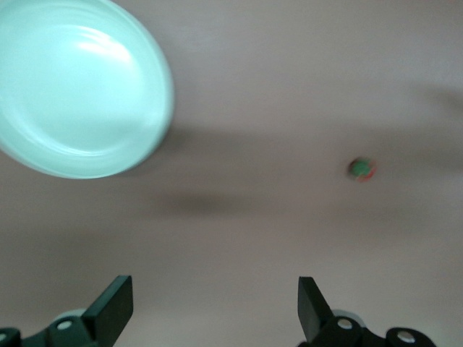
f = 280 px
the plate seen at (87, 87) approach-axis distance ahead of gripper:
16.7 centimetres
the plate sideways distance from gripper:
Left: 15.6 centimetres
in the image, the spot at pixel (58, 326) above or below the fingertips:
Below
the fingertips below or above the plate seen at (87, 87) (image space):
Below
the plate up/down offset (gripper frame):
Up: 15.0 centimetres
